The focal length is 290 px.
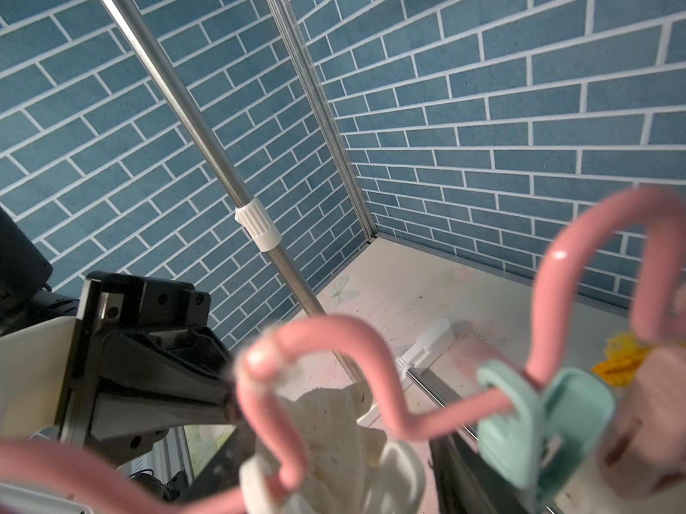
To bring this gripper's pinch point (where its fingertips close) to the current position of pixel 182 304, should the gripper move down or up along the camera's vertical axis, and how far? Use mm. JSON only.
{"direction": "up", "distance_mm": 26}

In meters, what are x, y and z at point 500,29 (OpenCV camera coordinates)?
(0.203, -0.275, 0.389)

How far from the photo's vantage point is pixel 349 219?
2.996 feet

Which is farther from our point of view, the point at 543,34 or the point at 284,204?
the point at 284,204

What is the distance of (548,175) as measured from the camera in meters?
0.455

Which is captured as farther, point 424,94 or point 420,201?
point 420,201

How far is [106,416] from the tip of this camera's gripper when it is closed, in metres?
0.125

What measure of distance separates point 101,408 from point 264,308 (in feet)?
2.238

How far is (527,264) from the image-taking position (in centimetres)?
58.8

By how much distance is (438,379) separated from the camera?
508 millimetres

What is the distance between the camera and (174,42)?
560mm

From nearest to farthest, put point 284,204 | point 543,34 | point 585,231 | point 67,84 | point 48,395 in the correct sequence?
point 585,231, point 48,395, point 543,34, point 67,84, point 284,204

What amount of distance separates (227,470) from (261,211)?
0.246 meters

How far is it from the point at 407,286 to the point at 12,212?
76.7cm

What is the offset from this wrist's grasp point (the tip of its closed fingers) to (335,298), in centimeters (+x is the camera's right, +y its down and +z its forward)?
(-1.8, 5.2, 68.1)

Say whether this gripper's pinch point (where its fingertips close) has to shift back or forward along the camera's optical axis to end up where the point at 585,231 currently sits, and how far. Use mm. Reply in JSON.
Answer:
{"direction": "back", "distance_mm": 26}

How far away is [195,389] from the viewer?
0.457 ft

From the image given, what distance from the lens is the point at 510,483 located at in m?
0.074

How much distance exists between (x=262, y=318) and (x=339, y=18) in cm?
68.0

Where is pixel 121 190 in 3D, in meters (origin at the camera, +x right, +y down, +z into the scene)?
(-0.438, -0.121, 0.559)

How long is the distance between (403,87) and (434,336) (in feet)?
1.421

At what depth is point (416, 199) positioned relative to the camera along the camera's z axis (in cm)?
71.8

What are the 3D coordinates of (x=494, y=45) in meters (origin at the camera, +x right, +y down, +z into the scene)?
(0.203, -0.266, 0.405)

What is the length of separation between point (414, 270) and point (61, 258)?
2.430 feet

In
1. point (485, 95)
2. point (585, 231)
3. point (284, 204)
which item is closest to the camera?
point (585, 231)

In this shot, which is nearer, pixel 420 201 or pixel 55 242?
pixel 55 242

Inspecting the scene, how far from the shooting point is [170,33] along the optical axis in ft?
1.812
